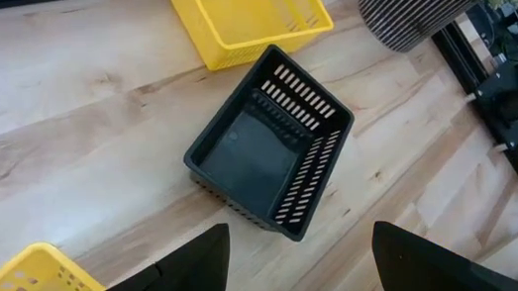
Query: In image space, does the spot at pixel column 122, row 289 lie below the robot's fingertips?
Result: Yes.
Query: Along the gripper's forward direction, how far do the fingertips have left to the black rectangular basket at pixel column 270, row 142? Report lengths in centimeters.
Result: 23.6cm.
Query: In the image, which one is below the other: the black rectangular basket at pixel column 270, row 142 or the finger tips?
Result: The finger tips.
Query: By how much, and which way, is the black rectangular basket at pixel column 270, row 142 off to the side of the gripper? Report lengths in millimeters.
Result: Left by 12mm.
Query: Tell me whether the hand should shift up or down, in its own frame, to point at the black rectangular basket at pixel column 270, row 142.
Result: Down.
